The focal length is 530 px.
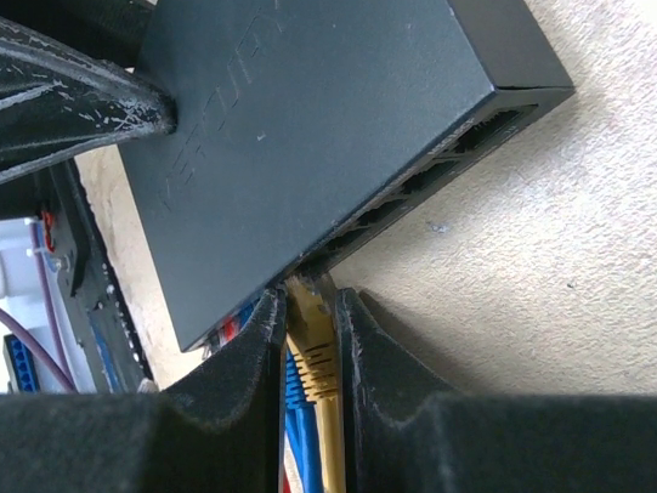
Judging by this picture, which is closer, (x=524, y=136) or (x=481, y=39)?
(x=481, y=39)

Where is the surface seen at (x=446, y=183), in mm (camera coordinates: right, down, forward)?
(26, -14, 117)

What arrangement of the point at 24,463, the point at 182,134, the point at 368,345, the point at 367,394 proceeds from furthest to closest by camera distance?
1. the point at 182,134
2. the point at 368,345
3. the point at 367,394
4. the point at 24,463

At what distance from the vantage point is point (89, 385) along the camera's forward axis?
1.453ft

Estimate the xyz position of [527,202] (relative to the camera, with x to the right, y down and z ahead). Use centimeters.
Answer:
(3.9, -0.9, 10.4)

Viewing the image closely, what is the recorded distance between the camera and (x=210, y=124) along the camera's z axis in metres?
0.15

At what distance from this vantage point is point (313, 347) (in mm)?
143

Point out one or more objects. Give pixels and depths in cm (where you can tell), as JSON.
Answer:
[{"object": "switch", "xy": [305, 101], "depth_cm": 11.4}, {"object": "yellow plug", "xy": [317, 362], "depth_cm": 14.3}, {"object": "blue cables", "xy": [295, 429]}]

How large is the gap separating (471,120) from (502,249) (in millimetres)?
36

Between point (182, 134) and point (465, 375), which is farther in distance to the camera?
point (182, 134)

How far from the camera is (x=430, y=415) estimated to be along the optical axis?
3.8cm

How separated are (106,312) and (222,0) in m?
0.28

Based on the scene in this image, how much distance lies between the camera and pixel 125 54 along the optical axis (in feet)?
0.63

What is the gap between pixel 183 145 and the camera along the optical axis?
0.16 metres

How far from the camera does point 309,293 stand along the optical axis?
148mm

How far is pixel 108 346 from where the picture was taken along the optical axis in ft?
1.22

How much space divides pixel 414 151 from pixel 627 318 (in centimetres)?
4.8

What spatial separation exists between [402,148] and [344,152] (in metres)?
0.02
